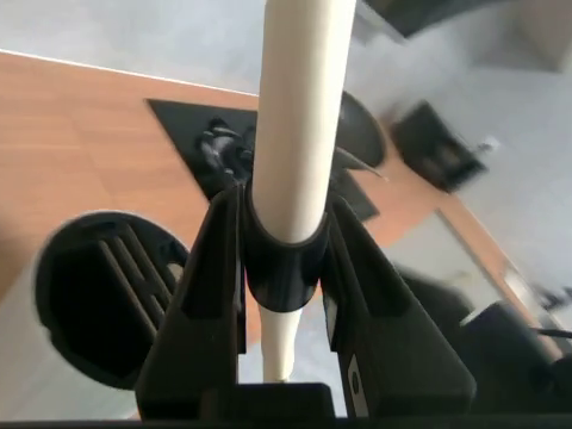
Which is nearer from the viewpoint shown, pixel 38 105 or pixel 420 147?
pixel 38 105

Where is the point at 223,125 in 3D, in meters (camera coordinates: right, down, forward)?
(-0.146, -0.207, 0.888)

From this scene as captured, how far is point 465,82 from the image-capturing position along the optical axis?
1.653 meters

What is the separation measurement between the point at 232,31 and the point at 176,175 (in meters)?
0.308

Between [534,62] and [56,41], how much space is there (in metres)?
1.668

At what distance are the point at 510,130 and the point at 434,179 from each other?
0.382 meters

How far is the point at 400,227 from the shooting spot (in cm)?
125.9

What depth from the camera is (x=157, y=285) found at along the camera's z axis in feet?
0.935

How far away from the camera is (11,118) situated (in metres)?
0.502

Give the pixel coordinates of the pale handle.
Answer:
(305,119)

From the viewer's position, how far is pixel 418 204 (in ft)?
4.913

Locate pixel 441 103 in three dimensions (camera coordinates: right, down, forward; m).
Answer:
(0.656, -0.473, 1.691)

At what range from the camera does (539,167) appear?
172.8cm

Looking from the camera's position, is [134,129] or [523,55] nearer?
[134,129]

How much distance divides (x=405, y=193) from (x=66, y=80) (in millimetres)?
1174

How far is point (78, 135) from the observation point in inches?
22.95

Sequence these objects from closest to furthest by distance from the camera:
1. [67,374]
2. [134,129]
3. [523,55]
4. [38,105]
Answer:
1. [67,374]
2. [38,105]
3. [134,129]
4. [523,55]

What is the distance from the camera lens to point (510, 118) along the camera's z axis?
1.684m
